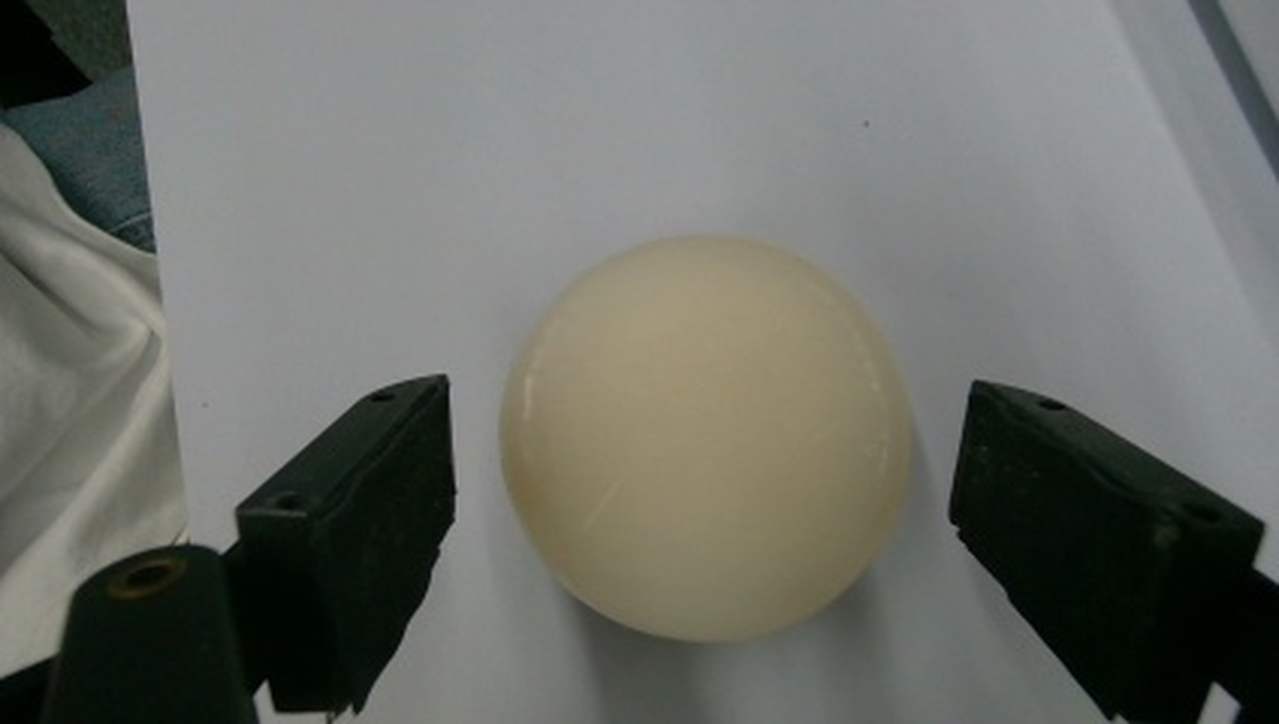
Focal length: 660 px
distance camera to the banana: not visible
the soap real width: 6 cm
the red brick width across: not found
